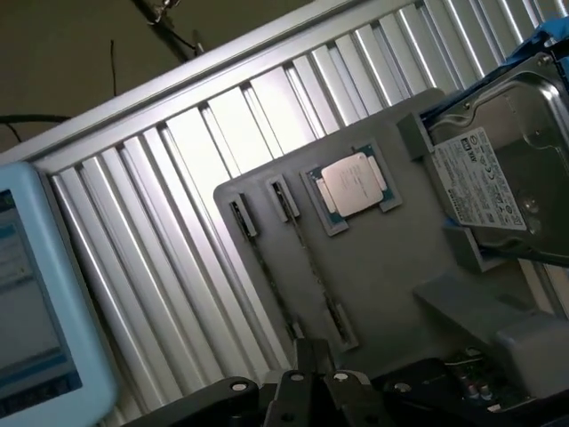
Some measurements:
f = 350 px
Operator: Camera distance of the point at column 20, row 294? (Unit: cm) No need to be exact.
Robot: 27
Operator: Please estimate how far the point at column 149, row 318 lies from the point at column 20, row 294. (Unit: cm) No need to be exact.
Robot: 10
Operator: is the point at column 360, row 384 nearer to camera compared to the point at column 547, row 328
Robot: yes
